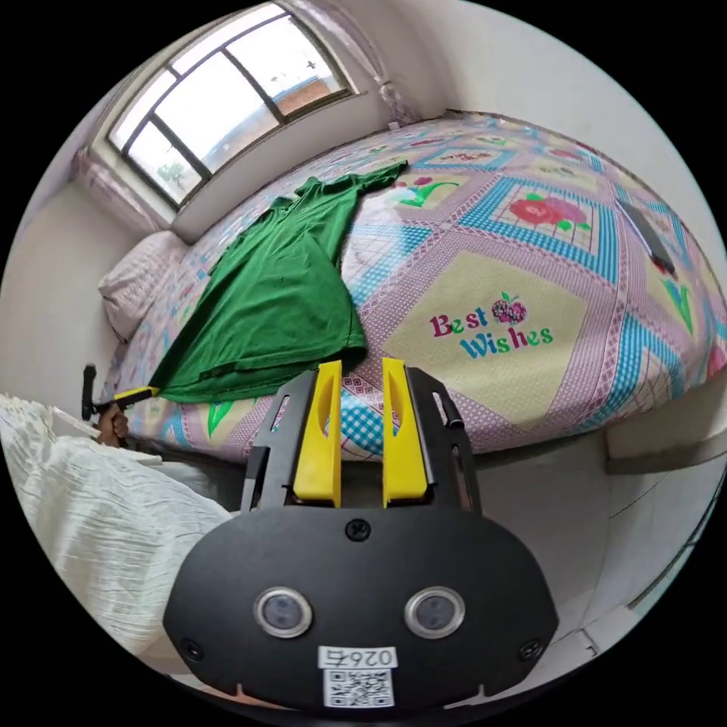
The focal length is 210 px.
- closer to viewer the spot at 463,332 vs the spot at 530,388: The spot at 530,388
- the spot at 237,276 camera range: 47.3cm
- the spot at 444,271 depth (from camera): 23.0cm
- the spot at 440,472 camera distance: 6.3cm
